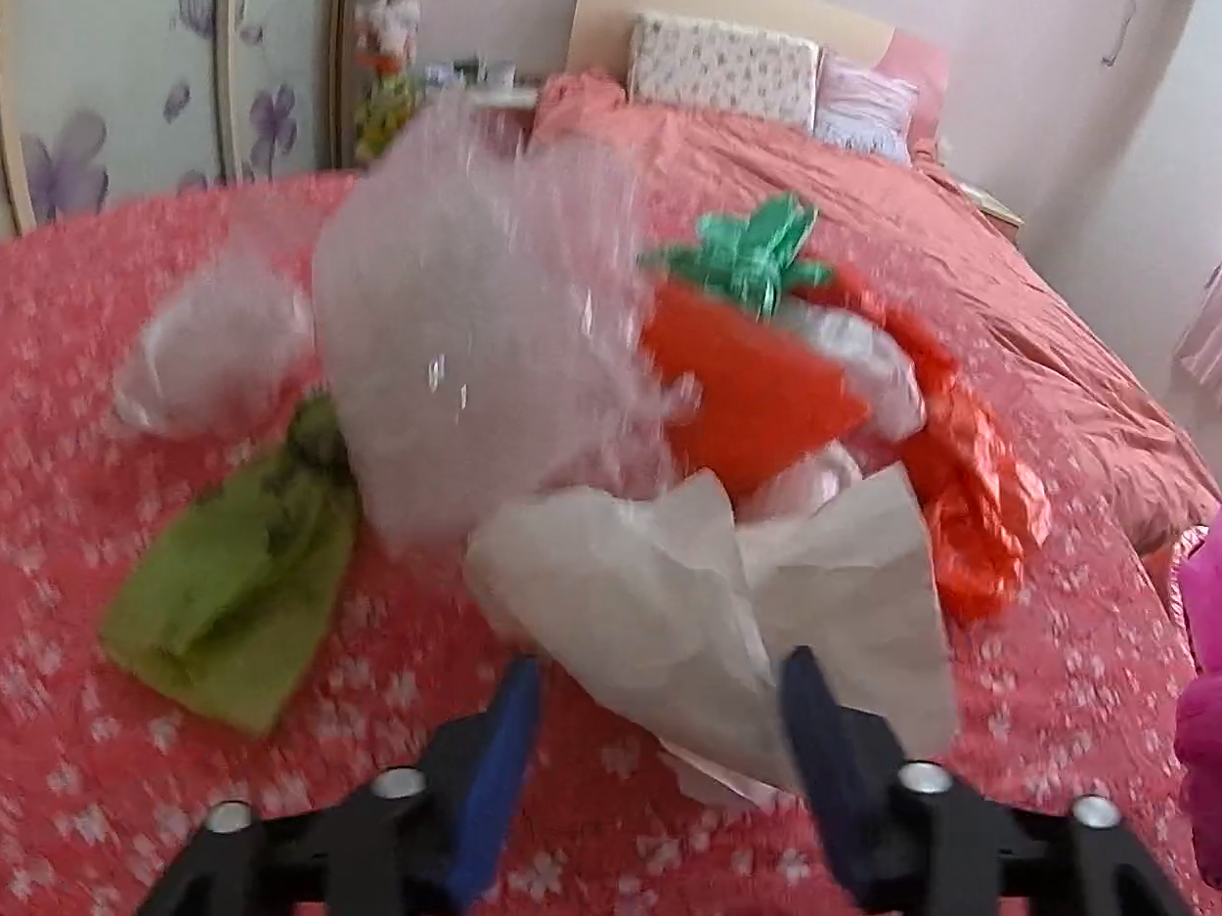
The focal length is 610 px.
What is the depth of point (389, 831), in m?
0.061
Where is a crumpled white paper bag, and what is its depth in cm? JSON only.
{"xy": [668, 602], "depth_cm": 10.3}
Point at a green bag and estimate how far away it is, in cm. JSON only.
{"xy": [228, 602], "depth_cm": 12.8}
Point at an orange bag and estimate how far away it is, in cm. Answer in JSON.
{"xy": [756, 387], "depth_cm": 14.6}
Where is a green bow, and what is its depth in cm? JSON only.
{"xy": [756, 250], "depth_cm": 19.0}
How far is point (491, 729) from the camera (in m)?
0.085
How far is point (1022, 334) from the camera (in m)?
1.059
